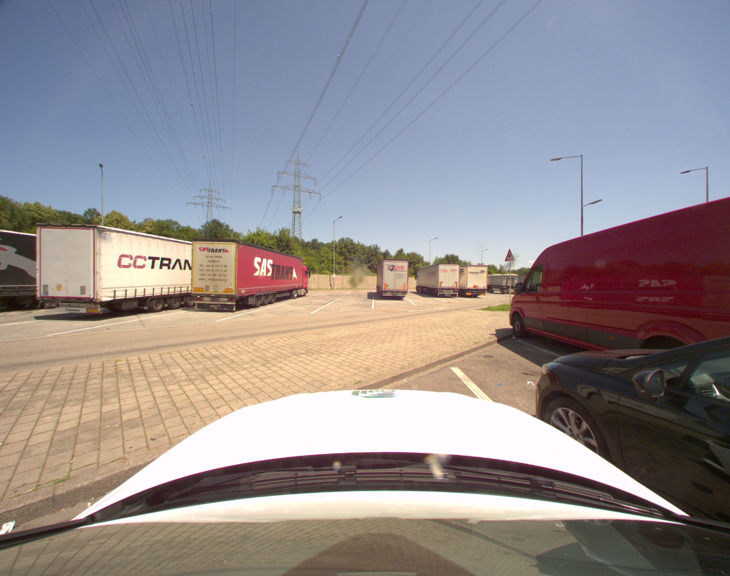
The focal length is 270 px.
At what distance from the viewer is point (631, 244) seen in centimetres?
429

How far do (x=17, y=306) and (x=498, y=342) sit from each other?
80.6ft

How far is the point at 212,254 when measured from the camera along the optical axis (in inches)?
591

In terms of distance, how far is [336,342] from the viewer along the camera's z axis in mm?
6788

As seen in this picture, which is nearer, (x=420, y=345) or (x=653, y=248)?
(x=653, y=248)

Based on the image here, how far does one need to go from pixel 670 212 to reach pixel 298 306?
18441 mm

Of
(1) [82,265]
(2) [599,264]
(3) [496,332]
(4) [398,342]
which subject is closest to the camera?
(2) [599,264]

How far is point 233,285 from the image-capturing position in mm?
14709

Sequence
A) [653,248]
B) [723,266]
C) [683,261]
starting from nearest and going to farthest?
[723,266], [683,261], [653,248]

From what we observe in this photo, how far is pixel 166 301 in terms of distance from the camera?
50.5 ft

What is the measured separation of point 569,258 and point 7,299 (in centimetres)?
2435

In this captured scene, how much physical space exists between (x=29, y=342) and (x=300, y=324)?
754cm

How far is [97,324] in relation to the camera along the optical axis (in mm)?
11007

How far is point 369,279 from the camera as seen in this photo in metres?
55.5

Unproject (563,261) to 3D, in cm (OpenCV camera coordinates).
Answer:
(425, -55, 600)

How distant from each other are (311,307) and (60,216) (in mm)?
107909

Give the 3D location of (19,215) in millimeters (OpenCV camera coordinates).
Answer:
(-92820, -18468, 72224)

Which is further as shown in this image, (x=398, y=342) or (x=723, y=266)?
(x=398, y=342)

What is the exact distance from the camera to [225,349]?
6.02 meters

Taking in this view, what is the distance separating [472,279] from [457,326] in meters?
25.2

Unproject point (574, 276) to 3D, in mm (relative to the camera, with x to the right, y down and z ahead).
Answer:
(4183, -211, 5588)

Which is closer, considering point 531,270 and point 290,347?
point 290,347

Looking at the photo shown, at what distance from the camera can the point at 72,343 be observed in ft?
24.6
